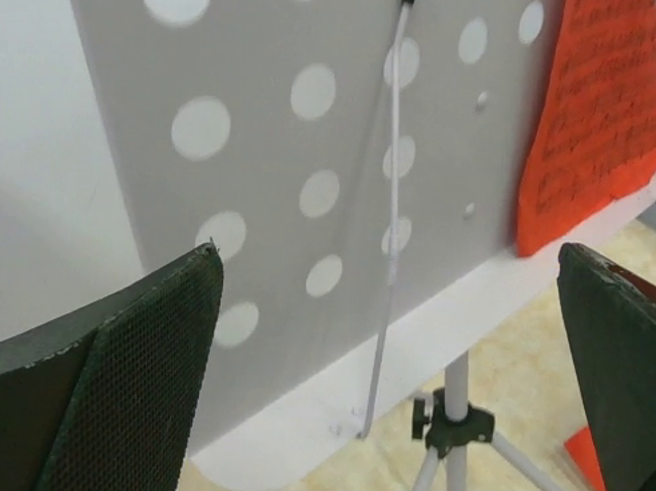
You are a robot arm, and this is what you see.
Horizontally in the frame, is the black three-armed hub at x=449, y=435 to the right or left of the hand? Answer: Right
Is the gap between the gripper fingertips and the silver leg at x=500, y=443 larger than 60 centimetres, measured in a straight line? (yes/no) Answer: No
